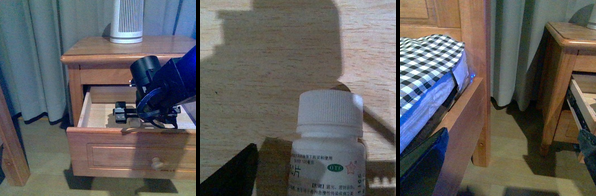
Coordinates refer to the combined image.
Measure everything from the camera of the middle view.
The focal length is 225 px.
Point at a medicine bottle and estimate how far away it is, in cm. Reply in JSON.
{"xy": [327, 161], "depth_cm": 7.6}
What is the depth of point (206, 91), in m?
0.109
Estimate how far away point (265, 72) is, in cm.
11.0
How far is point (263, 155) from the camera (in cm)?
10.1
